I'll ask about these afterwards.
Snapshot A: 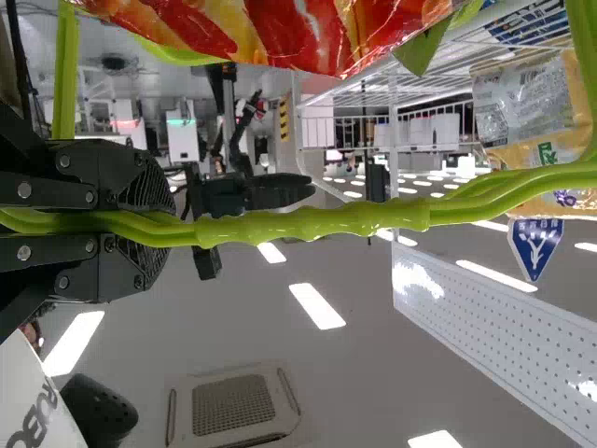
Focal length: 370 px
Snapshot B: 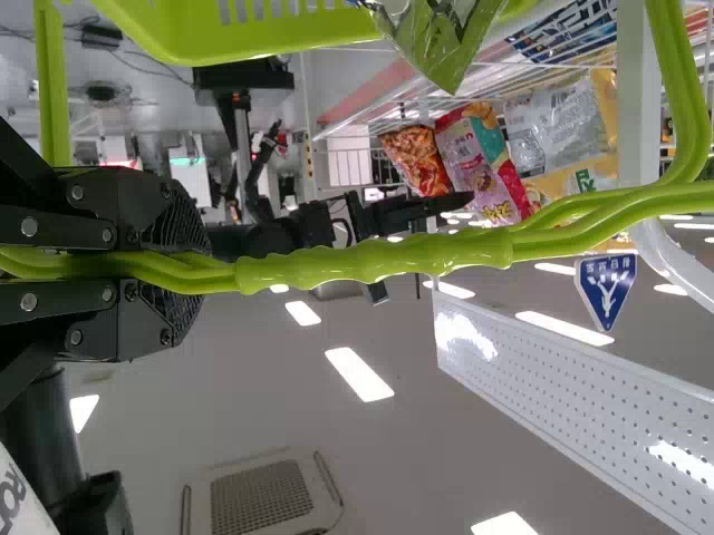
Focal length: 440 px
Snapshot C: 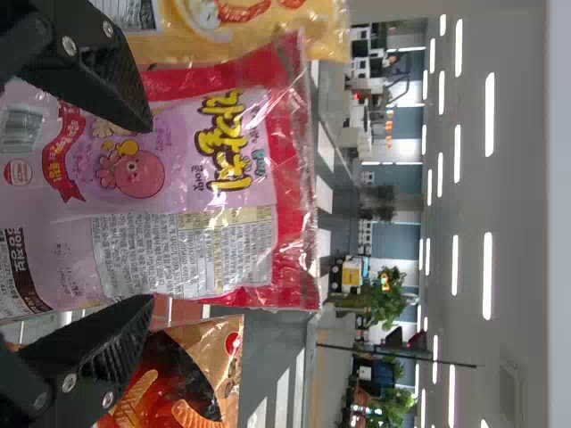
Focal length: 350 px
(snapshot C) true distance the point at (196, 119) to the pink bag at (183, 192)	4.2 centimeters
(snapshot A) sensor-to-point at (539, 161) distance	47.2 centimeters
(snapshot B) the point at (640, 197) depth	13.2 centimeters
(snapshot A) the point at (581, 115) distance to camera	42.3 centimeters
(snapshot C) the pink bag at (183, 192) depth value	19.3 centimeters
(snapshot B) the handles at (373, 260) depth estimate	14.3 centimeters
